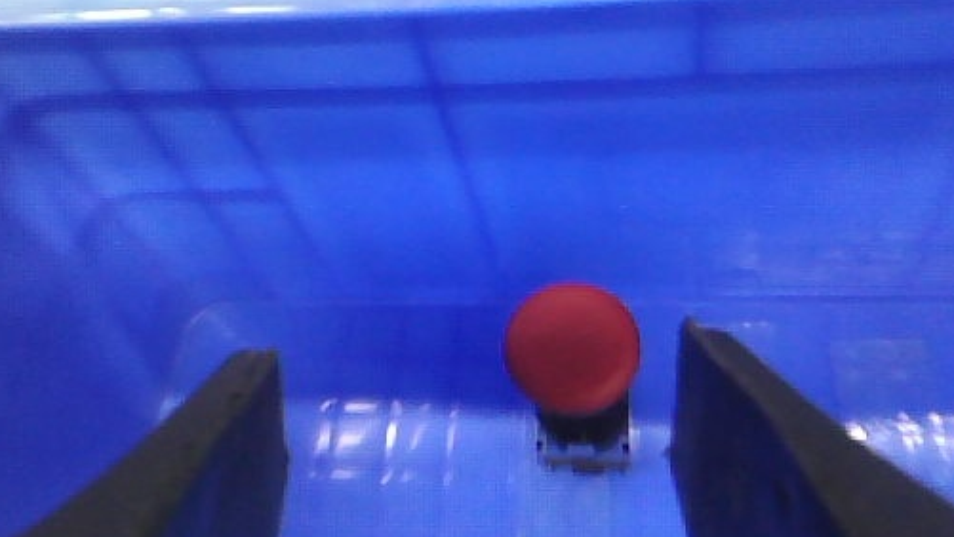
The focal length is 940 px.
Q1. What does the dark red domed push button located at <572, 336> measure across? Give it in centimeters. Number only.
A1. 4

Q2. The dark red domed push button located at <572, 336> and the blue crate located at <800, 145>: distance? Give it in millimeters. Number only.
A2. 82

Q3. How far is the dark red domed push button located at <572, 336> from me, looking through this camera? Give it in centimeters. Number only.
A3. 26

